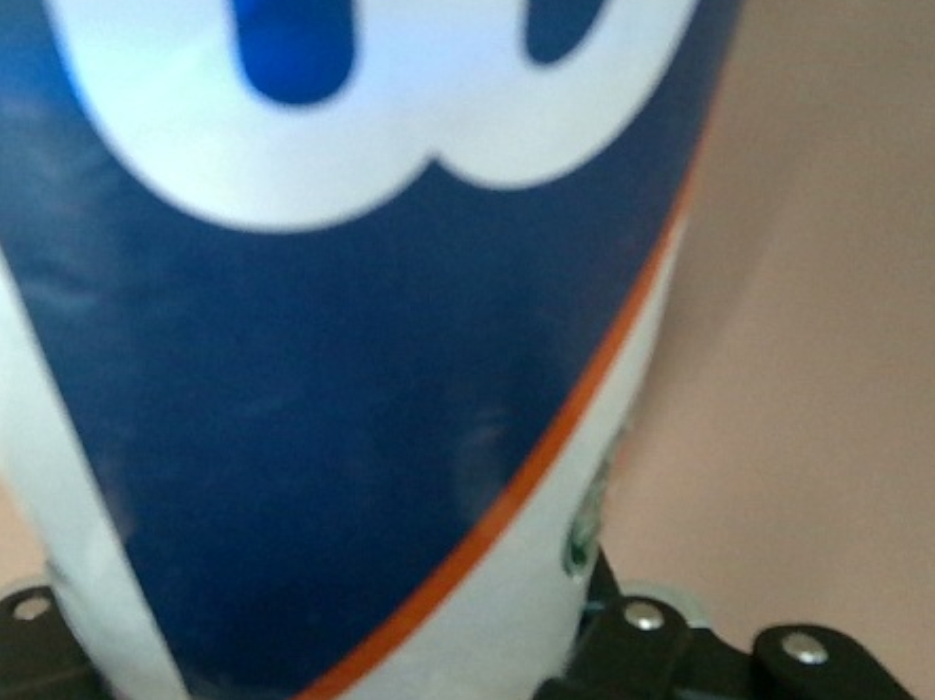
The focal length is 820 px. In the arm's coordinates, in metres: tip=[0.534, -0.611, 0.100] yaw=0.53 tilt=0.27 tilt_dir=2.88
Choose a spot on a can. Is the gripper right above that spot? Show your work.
Can: at (362, 261)
Spot straight below the gripper: (444, 468)
Gap right in the image ≈ 0.032 m, after correcting for the viewing angle (in raw pixels, the point is left of the landing spot)
Gap up in the image ≈ 0.050 m
Image right, in the arm's axes = (cos(yaw), sin(yaw)) = (cos(0.53), sin(0.53)) = (0.863, 0.506)
Image up, in the arm's axes = (-sin(yaw), cos(yaw)) = (-0.506, 0.863)
Move = gap right · image right + gap up · image up = 0.032 · (0.863, 0.506) + 0.050 · (-0.506, 0.863) = (0.002, 0.059) m
New position = tip + move = (0.534, -0.611) + (0.002, 0.059) = (0.536, -0.552) m
Length of the move = √(0.002² + 0.059²) = 0.059 m
Lined up (within 0.02 m)? 0.059 ≥ 0.02, so no
